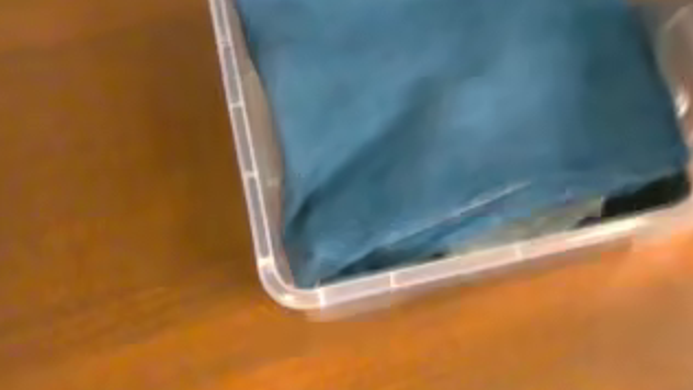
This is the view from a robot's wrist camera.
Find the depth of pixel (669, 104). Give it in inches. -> 19.4 in.
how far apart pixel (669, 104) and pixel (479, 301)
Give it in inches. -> 8.3 in.
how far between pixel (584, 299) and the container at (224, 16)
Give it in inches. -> 13.6 in.
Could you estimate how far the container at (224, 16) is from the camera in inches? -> 19.6 in.
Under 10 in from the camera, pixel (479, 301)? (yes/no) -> No.
